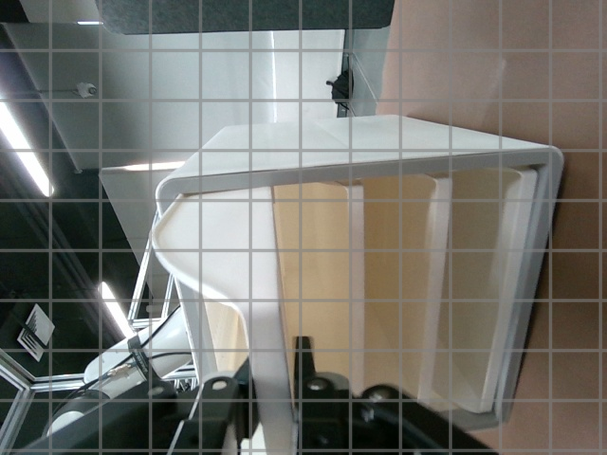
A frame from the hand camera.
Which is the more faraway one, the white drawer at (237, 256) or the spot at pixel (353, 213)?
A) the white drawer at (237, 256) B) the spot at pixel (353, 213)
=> B
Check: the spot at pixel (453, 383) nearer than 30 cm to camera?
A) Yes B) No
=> B
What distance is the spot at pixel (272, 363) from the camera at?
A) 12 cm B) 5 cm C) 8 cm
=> A
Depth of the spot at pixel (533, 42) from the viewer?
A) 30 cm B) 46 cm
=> A
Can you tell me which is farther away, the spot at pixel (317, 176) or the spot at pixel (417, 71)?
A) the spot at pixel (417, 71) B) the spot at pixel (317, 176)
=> A
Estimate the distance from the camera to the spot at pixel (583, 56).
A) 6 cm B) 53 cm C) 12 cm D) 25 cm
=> D
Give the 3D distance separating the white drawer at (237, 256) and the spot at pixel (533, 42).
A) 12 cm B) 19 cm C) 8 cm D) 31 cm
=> D
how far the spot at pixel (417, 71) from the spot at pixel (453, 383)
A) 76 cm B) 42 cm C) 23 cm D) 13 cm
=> B
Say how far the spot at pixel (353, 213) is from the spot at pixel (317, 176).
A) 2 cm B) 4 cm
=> B
